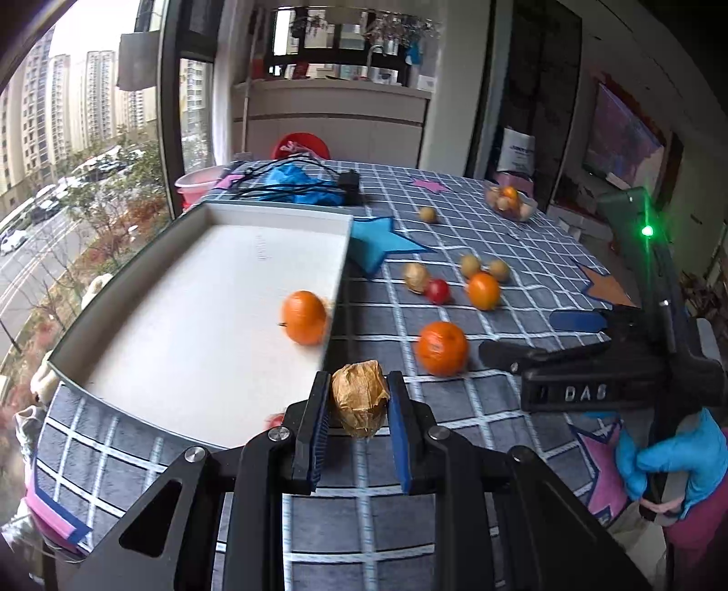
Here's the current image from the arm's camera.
Q1. Work out how far the spot at pixel (214, 252) is from the camera's viewpoint. No need to be exact.
A1. approx. 0.3 m

Q2. The spot at pixel (513, 430) and the spot at pixel (436, 122): which one is nearer to the camera?
A2. the spot at pixel (513, 430)

Q3. i need the depth for the spot at pixel (416, 75)
No need to be exact.
A3. approx. 1.5 m

Q4. the spot at pixel (437, 449) vs the spot at pixel (452, 105), which is further away
A4. the spot at pixel (452, 105)

Q5. the spot at pixel (479, 117) further than 2.9 m from cam
(Y/N)
A5. N

